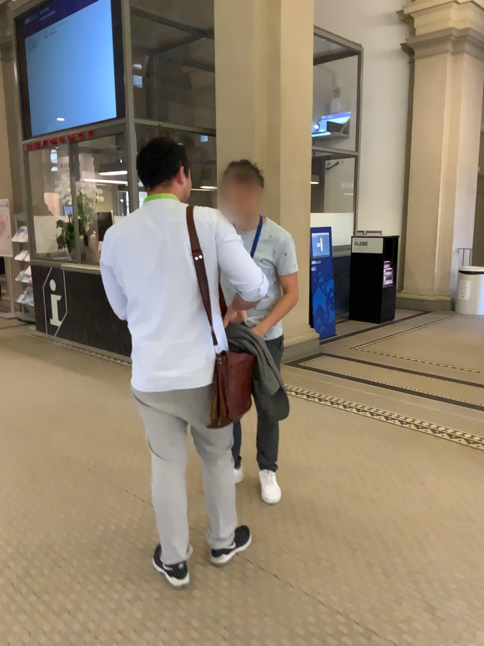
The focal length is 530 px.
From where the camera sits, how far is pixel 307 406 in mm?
4363

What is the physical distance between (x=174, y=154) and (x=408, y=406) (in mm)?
3050

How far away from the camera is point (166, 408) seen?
2094 millimetres

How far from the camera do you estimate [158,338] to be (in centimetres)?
199

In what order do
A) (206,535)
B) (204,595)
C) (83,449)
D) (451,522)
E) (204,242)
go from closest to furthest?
(204,242) → (204,595) → (206,535) → (451,522) → (83,449)

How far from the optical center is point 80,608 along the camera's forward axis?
2107 mm

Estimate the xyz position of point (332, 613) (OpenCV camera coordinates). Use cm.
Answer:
(35, 113, 207)

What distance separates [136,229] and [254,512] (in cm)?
163

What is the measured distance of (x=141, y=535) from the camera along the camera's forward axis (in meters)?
2.59

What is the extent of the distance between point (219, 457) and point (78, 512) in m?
1.03

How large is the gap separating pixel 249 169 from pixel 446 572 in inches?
79.4

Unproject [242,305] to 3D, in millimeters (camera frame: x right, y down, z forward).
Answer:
(-4, -66, 2227)

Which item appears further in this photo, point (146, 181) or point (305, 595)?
point (305, 595)

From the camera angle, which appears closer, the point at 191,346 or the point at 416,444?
the point at 191,346

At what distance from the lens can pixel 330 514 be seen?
109 inches

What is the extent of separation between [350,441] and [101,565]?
74.7 inches

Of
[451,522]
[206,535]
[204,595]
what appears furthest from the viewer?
[451,522]

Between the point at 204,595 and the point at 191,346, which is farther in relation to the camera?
the point at 204,595

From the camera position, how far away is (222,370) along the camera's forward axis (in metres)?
2.02

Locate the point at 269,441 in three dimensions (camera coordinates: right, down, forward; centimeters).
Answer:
(13, 58, 256)

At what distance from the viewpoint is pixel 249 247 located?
2627mm

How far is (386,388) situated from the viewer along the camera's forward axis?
4.70 meters

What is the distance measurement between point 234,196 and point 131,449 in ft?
6.27
